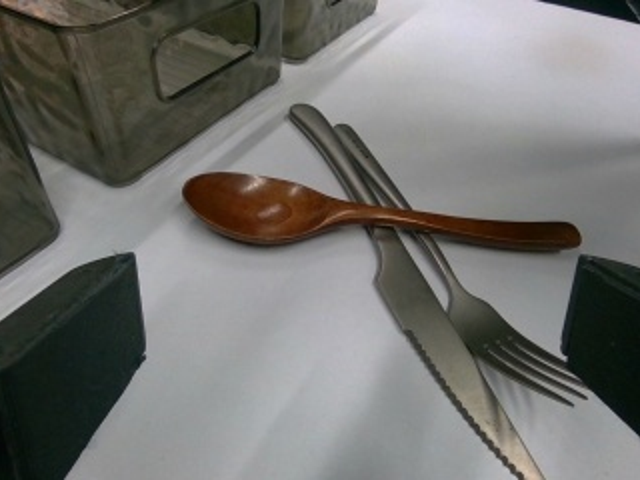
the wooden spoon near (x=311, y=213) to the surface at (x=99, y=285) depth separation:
4.9 in
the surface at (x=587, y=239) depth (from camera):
8.8 in
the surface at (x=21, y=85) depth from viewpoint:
7.6 in
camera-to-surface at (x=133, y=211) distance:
8.0 in
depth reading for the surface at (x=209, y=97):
9.4 in
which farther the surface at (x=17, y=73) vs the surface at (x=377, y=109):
The surface at (x=377, y=109)
